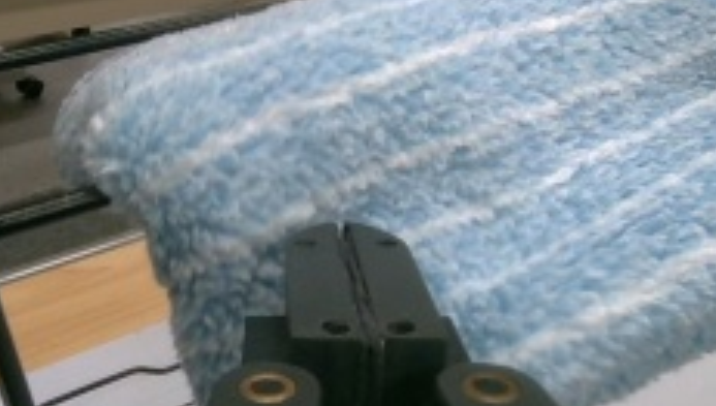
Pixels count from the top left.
depth reading for the surface at (54, 333): 16 inches
camera depth of the towel at (543, 150): 5 inches
the surface at (106, 364) depth (from camera): 15 inches
